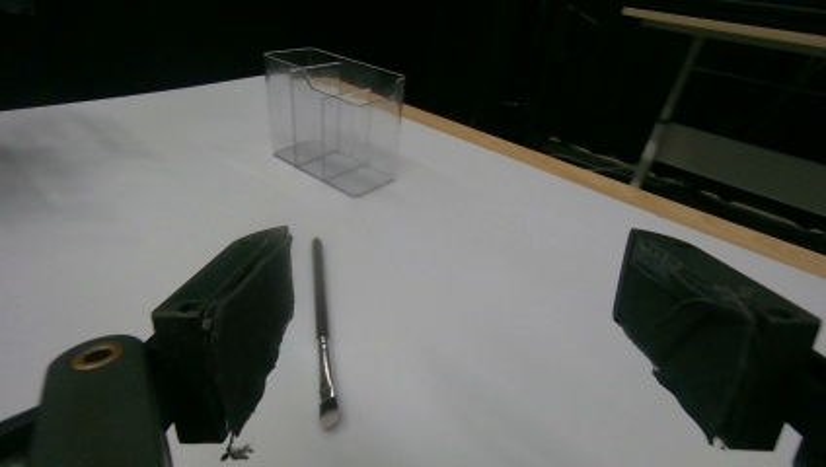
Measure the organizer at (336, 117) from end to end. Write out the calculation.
Actual size ~ 12.6 cm
Edge pixels: (323, 181), (335, 55)
Size in the image = sqrt((335 - 323)**2 + (181 - 55)**2) = 127 px
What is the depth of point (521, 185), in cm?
44.0
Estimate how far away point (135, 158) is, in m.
0.406
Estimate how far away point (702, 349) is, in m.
0.069
